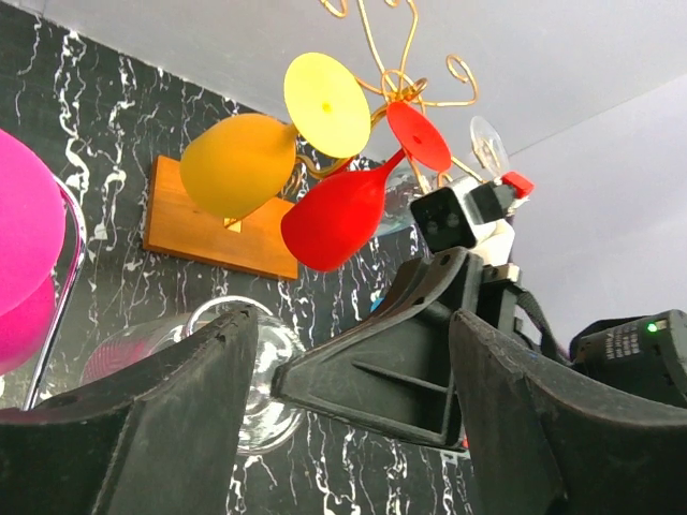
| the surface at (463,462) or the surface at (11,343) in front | the surface at (11,343) |
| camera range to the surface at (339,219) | 43.5 centimeters |
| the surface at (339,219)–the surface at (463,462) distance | 60.8 centimeters |
